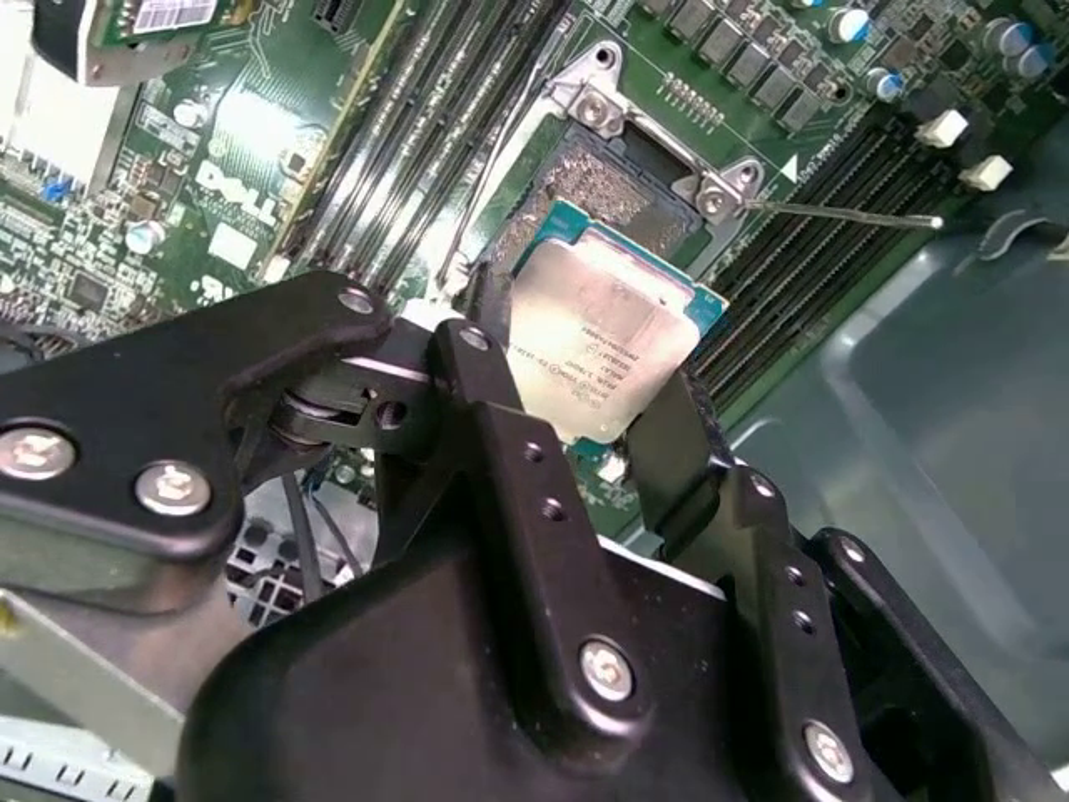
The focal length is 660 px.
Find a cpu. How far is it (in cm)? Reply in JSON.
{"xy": [610, 326], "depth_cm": 14.9}
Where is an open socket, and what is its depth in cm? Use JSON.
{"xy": [633, 182], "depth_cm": 20.4}
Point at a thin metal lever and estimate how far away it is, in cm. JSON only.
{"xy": [844, 216], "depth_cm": 20.2}
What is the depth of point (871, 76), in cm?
18.7
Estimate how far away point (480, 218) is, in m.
0.211
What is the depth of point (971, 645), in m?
0.143
